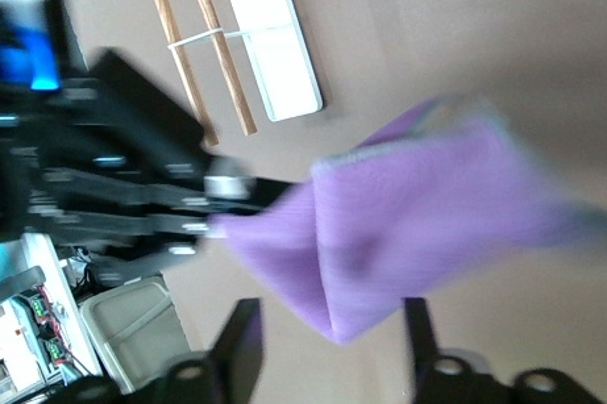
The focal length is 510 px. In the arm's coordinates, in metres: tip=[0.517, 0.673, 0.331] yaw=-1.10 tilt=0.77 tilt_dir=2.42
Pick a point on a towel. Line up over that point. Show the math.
Towel: at (443, 195)
Spot straight below the gripper: (482, 206)
Error right in the image ≈ -0.013 m
Error up in the image ≈ 0.008 m
Image right, in the arm's axes = (cos(yaw), sin(yaw)) = (cos(-1.10), sin(-1.10)) = (0.454, -0.891)
Image up, in the arm's axes = (-sin(yaw), cos(yaw)) = (0.891, 0.454)
Move = error right · image right + error up · image up = -0.013 · (0.454, -0.891) + 0.008 · (0.891, 0.454) = (0.001, 0.015) m
New position = tip + move = (0.517, 0.673) + (0.001, 0.015) = (0.518, 0.688) m
Distance to move = √(0.001² + 0.015²) = 0.015 m
Already lined up (within 0.02 m)? 0.015 < 0.02, so yes
